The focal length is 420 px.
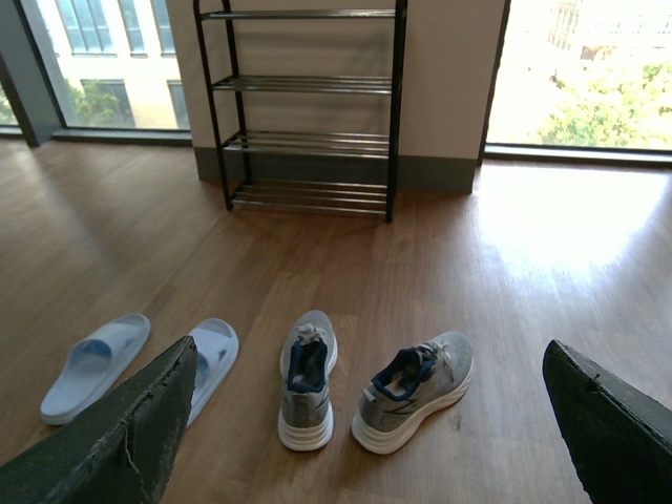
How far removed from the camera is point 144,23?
178.1cm

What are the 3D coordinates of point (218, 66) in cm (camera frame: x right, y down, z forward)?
(-34.8, -56.6, 123.5)

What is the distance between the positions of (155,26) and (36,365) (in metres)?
1.579

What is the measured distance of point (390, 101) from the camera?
4.028ft

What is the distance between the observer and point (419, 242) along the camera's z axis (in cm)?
111.1

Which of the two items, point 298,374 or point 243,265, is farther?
point 243,265

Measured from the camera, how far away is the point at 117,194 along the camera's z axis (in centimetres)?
139.1

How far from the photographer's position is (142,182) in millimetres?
1483

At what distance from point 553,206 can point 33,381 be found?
1.375 meters

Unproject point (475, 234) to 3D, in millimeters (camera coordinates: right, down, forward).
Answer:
(378, -61, 1137)

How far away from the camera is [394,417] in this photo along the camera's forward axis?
23.55 inches

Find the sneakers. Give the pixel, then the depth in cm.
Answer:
(305,377), 62.1 cm

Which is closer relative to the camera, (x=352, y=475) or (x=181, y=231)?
(x=352, y=475)

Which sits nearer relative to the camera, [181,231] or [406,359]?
[406,359]

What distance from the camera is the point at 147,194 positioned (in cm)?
139.0

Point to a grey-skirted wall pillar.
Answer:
[441, 84]

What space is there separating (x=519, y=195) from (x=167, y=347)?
111.6 cm

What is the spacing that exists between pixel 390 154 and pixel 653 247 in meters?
0.730

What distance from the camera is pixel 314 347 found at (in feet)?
2.160
